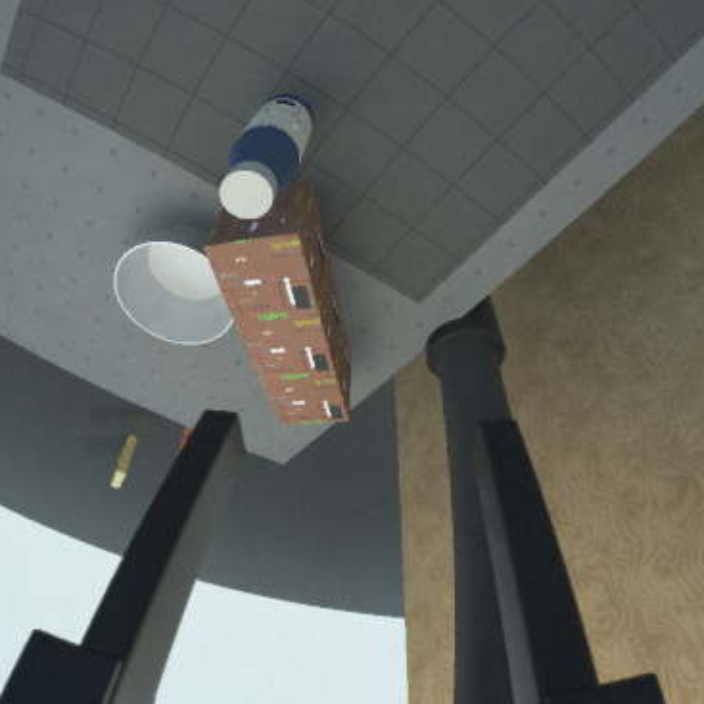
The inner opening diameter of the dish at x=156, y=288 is 117 mm.
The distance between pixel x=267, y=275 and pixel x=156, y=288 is 176 mm.
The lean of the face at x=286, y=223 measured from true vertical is 0°.
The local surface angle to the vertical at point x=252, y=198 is 90°.
